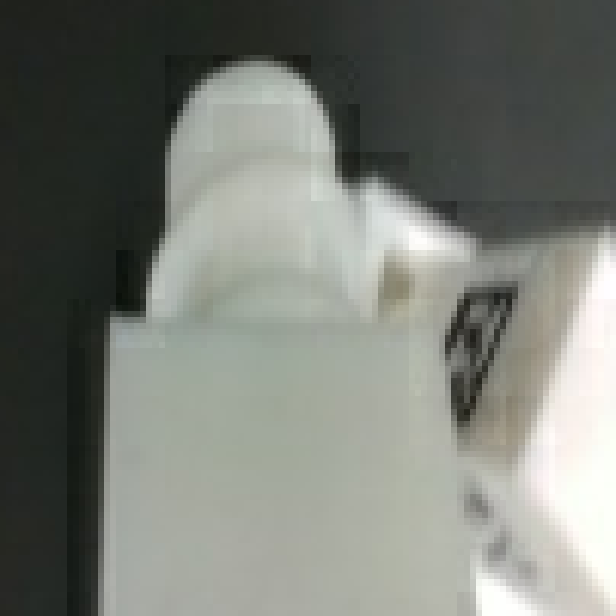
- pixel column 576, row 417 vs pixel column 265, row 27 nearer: Pixel column 576, row 417
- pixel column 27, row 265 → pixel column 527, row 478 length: 11.8 cm
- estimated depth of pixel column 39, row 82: 22.5 cm
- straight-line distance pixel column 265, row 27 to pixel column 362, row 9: 2.7 cm
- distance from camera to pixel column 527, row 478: 17.8 cm
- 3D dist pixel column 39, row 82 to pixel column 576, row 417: 12.8 cm
